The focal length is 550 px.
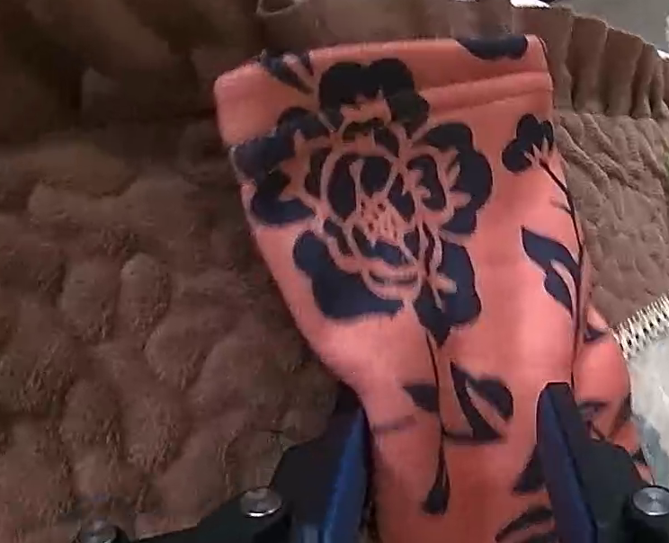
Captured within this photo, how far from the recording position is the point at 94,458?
0.118 meters

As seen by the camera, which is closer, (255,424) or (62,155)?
(62,155)

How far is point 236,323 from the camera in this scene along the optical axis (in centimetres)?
14.2

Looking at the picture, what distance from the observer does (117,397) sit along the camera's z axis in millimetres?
123

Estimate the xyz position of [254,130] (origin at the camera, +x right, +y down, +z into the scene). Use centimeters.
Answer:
(-2.0, -3.3, 12.8)

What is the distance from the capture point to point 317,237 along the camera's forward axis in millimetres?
131

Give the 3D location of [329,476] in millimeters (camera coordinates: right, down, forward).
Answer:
(-2, 36, 92)

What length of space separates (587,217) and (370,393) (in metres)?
0.149

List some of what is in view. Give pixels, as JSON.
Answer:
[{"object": "orange flowered garment", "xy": [421, 269]}]

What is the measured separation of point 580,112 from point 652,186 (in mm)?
65

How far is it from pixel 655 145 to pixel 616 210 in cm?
5.9

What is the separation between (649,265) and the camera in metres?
0.238

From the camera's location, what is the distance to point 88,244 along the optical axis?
123 mm

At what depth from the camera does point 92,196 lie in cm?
12.1

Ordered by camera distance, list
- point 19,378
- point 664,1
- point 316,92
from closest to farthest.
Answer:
point 19,378 → point 316,92 → point 664,1

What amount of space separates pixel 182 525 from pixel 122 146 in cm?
9.3

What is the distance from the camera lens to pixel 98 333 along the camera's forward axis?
4.84 inches

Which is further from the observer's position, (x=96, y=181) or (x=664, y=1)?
(x=664, y=1)
